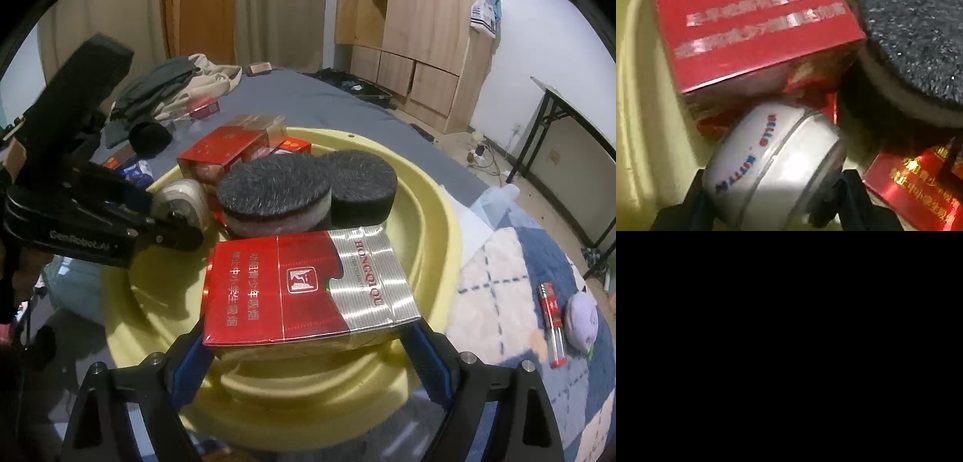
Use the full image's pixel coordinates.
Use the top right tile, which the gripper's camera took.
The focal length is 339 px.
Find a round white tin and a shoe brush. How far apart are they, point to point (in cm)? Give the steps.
Round white tin: pixel (773, 171), depth: about 9.5 cm
Shoe brush: pixel (937, 13), depth: about 10.7 cm
Offset in the image plane: about 7.7 cm
Depth offset = 10.7 - 9.5 = 1.2 cm
Straight-line distance = sqrt(offset in the image plane^2 + depth offset^2) = sqrt(7.7^2 + 1.2^2) = 7.8 cm
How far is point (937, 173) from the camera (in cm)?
12.7
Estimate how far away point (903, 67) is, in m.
0.10
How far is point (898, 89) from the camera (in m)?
0.10
